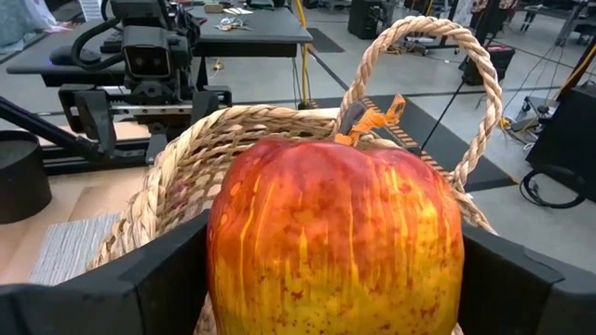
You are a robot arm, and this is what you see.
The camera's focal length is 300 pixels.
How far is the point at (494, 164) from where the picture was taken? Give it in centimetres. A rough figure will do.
210 centimetres
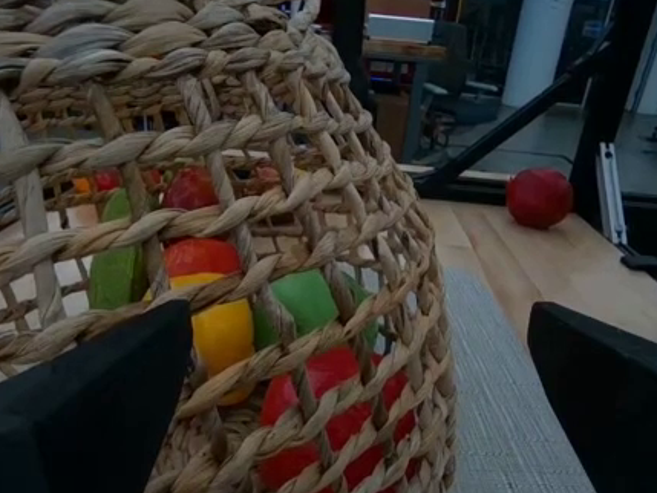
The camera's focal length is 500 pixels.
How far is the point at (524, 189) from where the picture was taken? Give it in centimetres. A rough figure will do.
68 centimetres
